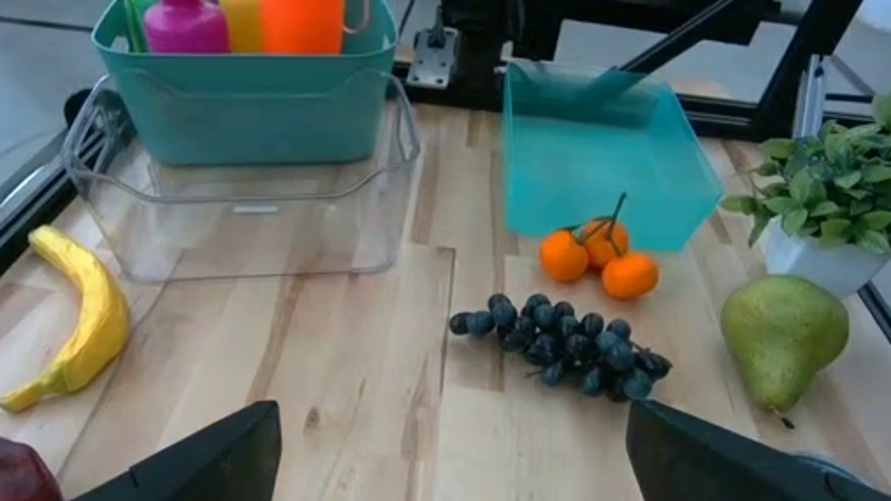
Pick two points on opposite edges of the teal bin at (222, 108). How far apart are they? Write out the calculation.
True size: about 24.4 cm
Edge pixels: (115, 82), (387, 82)
Apparent size = 387 - 115 = 272 px
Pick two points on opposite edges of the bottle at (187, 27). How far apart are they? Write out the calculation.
True size: about 6.9 cm
Edge pixels: (144, 27), (227, 27)
Apparent size = 227 - 144 = 83 px
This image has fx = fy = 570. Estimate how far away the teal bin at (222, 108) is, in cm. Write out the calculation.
Depth = focal length * true size / apparent size = 570 * 24.4 / 272 = 51.1 cm
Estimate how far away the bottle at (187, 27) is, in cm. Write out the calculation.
Depth = focal length * true size / apparent size = 570 * 6.9 / 83 = 47.4 cm
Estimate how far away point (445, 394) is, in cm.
40.1
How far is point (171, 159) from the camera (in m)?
0.570
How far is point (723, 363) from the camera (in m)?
0.437
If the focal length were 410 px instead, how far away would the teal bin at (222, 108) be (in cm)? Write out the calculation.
Depth = focal length * true size / apparent size = 410 * 24.4 / 272 = 36.8 cm
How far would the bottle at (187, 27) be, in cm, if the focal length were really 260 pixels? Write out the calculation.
Depth = focal length * true size / apparent size = 260 * 6.9 / 83 = 21.6 cm
